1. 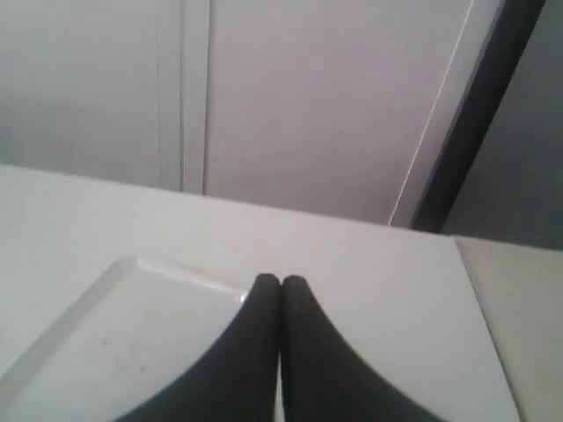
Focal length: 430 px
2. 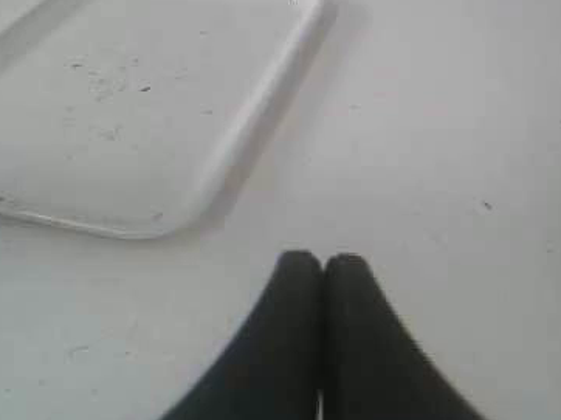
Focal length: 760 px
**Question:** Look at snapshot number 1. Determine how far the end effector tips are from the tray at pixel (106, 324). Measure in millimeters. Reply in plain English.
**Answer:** roughly 434 millimeters

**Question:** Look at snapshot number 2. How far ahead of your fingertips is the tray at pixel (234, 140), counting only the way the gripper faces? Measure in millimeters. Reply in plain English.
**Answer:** 279 millimeters more.

